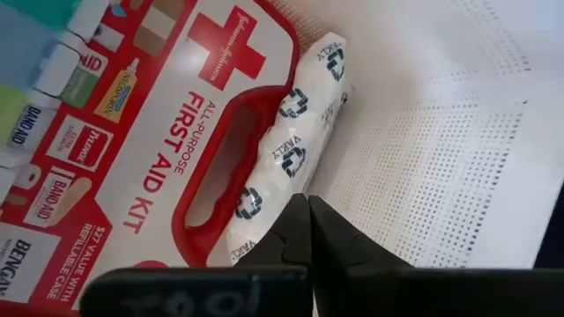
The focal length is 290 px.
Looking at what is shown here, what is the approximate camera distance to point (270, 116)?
0.749 ft

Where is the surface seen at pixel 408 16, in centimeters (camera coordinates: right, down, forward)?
(7.7, -8.9, 17.4)

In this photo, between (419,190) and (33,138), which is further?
(419,190)

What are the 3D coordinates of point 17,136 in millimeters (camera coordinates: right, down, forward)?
(-129, -12, 137)

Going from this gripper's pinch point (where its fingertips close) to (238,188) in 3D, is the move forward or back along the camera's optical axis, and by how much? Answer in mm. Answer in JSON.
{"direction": "forward", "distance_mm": 114}

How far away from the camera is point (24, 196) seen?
0.500 ft

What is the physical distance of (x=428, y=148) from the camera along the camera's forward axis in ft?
0.719

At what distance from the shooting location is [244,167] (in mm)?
226

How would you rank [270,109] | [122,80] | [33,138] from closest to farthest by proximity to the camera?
[33,138] < [122,80] < [270,109]

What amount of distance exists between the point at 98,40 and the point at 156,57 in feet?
0.101

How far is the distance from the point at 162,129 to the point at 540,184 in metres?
0.225

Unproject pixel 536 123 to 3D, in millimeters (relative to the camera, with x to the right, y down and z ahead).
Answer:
(151, -22, 169)

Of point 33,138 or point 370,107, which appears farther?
point 370,107

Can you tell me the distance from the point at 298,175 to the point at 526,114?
0.150m

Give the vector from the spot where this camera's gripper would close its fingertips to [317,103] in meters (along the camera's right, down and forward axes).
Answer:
(0.015, -0.062, 0.105)

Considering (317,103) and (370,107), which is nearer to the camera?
(317,103)

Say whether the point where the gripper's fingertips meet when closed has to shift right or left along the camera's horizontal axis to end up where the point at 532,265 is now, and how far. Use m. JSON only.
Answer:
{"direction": "right", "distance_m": 0.120}

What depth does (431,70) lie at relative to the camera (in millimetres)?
203

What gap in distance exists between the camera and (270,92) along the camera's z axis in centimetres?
21.5

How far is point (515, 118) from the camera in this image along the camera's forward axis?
0.586 feet

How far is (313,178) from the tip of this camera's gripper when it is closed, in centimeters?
20.5

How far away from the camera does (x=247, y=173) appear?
225mm

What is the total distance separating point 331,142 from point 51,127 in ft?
0.791

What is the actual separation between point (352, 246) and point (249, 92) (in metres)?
0.162

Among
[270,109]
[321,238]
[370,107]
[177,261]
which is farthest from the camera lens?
[370,107]

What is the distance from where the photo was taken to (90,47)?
0.158m

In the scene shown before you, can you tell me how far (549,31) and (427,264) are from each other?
14.9 cm
